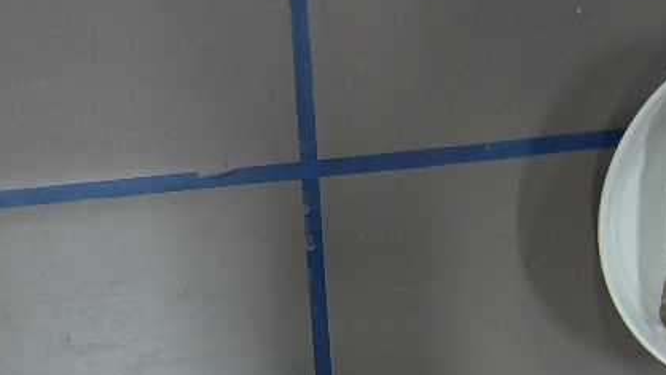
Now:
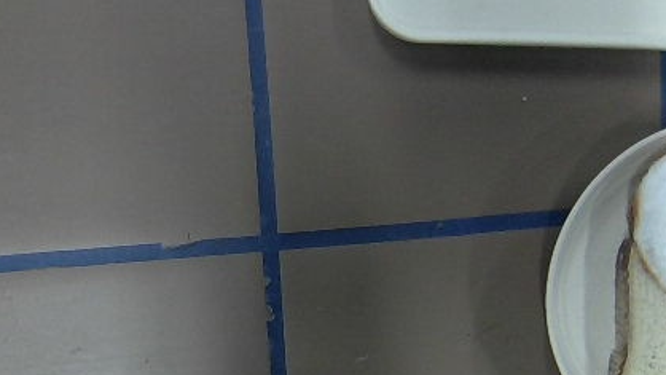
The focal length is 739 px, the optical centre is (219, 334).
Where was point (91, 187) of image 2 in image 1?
[126, 115]
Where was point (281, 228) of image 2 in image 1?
[321, 154]
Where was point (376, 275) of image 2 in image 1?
[420, 201]
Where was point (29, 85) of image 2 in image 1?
[60, 9]
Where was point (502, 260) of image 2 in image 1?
[552, 184]
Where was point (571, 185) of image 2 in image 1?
[627, 103]
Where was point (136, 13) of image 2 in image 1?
out of view
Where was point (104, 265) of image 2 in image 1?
[140, 195]
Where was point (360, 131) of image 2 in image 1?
[404, 49]
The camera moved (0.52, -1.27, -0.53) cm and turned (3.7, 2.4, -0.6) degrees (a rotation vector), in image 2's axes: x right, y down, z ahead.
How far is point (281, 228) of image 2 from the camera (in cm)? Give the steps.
Same point in image 1: (321, 154)
Lens distortion: small
With the camera's turn undone = (321, 154) rotated by (-3.7, -2.4, 0.6) degrees = (290, 205)
Shift in y = 205 - 228 = -23 px
Pixels from centre = 205 - 334 = -129 px
Depth = (focal length * move down - pixels from centre * move ahead) / shift = (739 * (-1.27) - (-129) * (-0.53)) / (-23) = (-938.53 - 68.37) / (-23) = -1006.9 / (-23) = 43.8 cm
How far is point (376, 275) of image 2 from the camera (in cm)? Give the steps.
Same point in image 1: (420, 201)
Lens distortion: small
With the camera's turn undone = (420, 201) rotated by (-3.7, -2.4, 0.6) degrees = (387, 253)
Shift in y = 253 - 275 = -22 px
Pixels from centre = 253 - 334 = -81 px
Depth = (focal length * move down - pixels from centre * move ahead) / shift = (739 * (-1.27) - (-81) * (-0.53)) / (-22) = (-938.53 - 42.93) / (-22) = -981.46 / (-22) = 44.6 cm
